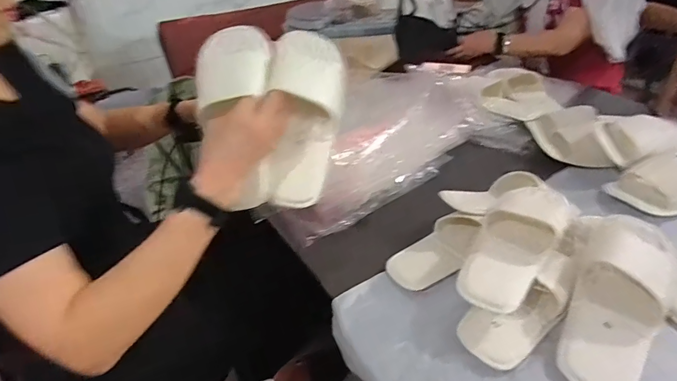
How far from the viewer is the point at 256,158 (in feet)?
1.714

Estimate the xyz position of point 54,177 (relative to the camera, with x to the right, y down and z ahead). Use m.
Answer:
(-0.470, -0.022, 0.643)

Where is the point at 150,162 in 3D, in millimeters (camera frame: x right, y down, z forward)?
(-587, -88, 1214)

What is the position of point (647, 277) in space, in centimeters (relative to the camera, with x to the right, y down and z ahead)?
(44.7, 12.5, 56.4)

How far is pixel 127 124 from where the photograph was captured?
2.740 feet

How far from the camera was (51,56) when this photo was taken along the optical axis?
193.1 centimetres

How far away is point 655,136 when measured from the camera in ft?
2.525

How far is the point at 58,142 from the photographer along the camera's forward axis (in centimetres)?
65.1

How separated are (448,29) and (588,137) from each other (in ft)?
2.631

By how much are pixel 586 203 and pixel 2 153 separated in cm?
100.1

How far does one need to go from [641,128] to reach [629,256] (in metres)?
0.357

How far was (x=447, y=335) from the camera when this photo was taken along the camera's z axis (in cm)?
55.8

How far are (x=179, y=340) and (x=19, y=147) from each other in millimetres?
472

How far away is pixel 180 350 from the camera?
82.5 centimetres

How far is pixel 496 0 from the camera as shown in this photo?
4.503 ft

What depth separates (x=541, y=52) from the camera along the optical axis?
1.275m

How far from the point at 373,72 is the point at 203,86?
662mm

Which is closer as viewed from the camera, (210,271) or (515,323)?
(515,323)

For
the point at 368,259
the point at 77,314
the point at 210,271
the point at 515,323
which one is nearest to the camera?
the point at 77,314

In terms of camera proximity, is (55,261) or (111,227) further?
(111,227)

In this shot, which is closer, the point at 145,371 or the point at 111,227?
the point at 111,227

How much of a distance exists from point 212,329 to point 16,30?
1.857 metres

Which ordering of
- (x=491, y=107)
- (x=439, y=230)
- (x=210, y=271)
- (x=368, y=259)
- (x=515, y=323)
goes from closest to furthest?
(x=515, y=323), (x=439, y=230), (x=368, y=259), (x=210, y=271), (x=491, y=107)
